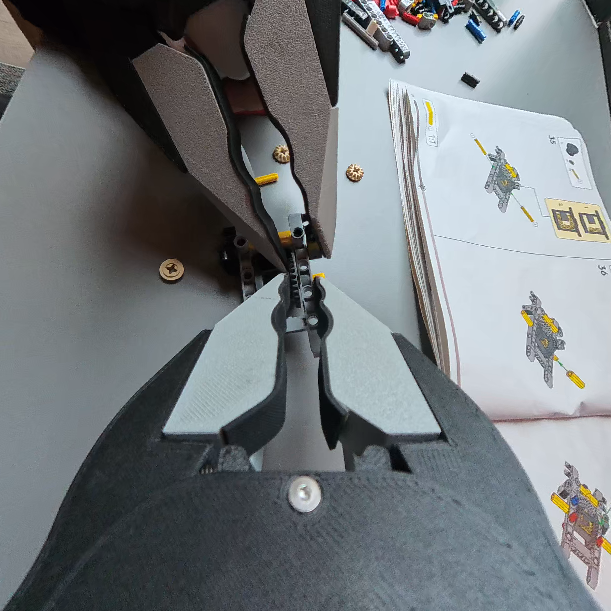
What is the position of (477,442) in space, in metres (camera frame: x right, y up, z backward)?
(0.039, -0.031, -0.063)

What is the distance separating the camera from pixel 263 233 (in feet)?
0.423

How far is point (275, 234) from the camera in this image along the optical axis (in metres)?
0.136

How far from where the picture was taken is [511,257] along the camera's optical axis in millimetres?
209

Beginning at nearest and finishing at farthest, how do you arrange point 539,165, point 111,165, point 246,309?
point 246,309, point 111,165, point 539,165

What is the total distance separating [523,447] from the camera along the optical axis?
174 millimetres

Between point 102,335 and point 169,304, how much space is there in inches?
1.40

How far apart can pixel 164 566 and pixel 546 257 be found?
0.286m

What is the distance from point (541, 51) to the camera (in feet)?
0.963

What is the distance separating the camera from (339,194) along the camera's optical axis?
0.196 meters

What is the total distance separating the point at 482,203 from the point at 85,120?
0.282m

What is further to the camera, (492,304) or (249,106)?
(492,304)

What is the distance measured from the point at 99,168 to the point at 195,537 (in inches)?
7.84

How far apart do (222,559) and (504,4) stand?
0.502 meters

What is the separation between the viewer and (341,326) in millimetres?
98

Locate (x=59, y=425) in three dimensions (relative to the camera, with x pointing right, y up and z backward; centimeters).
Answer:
(-11.7, -5.7, -12.9)

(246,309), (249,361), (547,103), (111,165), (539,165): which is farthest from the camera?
(547,103)

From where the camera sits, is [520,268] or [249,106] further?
[520,268]

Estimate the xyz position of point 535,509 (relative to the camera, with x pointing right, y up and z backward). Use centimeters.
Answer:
(4.3, -3.8, -5.2)

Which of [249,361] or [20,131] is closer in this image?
[249,361]

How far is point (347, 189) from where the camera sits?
0.652 ft

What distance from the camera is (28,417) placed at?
12.7 centimetres

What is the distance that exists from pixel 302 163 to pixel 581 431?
246mm
